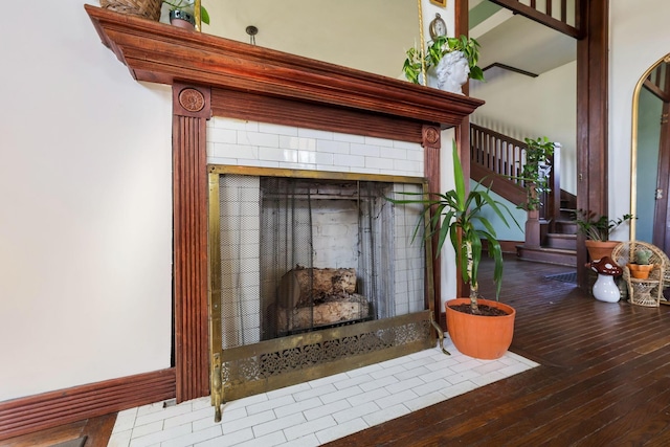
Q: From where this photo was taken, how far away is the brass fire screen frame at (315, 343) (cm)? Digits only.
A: 138.2
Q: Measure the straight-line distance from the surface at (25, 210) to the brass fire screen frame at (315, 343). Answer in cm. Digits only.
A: 107.8
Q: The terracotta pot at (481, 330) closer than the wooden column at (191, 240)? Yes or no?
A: no
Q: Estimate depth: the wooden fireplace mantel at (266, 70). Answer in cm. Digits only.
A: 125.0
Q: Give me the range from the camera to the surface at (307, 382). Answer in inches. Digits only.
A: 53.4
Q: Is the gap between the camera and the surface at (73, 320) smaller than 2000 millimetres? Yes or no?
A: yes
